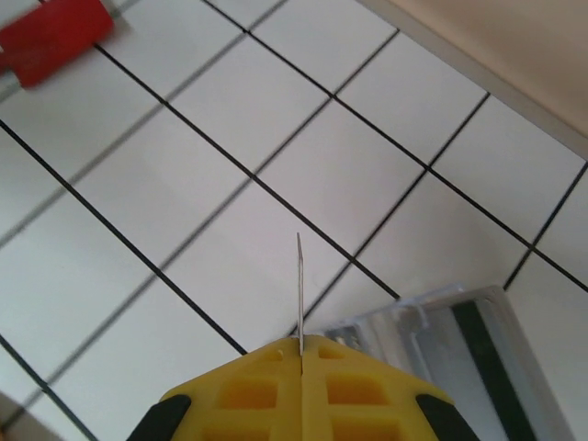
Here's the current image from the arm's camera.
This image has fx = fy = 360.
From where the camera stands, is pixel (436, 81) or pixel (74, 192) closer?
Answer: pixel (74, 192)
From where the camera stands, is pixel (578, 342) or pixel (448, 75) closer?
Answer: pixel (578, 342)
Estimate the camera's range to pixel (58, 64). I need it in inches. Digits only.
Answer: 11.6
